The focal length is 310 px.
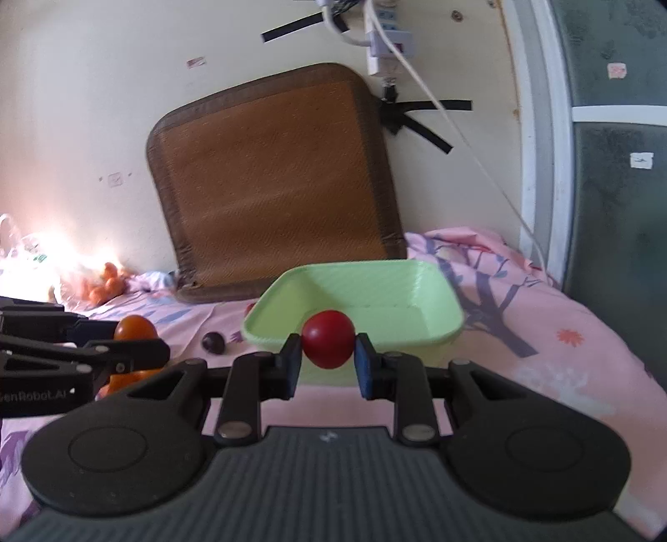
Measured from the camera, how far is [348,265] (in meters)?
0.352

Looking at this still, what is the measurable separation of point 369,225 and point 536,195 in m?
0.300

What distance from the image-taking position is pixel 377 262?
346 millimetres

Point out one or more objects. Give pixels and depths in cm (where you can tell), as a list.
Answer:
- red tomato [327,335]: 12.6 cm
- flowered pink sheet [562,333]: 23.6 cm
- orange tomato [134,327]
- brown cushion [274,183]: 45.4 cm
- dark fruit [214,341]: 28.5 cm

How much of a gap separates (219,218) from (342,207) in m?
0.197

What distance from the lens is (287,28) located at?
0.384 metres

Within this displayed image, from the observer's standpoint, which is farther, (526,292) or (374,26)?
(374,26)

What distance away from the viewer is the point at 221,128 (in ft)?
1.399

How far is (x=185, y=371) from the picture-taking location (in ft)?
0.265

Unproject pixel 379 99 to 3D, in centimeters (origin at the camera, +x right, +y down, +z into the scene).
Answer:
(8.2, -25.5, 41.9)

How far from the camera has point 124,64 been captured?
38.7 centimetres

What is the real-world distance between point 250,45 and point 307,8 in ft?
0.364

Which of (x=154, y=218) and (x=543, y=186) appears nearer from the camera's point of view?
(x=543, y=186)

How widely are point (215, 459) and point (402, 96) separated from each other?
0.504 metres

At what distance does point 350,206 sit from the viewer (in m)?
0.460

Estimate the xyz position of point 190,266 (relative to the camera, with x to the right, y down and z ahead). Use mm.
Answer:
(-234, -2, 504)

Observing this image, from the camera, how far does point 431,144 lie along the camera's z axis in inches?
17.74

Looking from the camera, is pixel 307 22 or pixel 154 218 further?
pixel 154 218
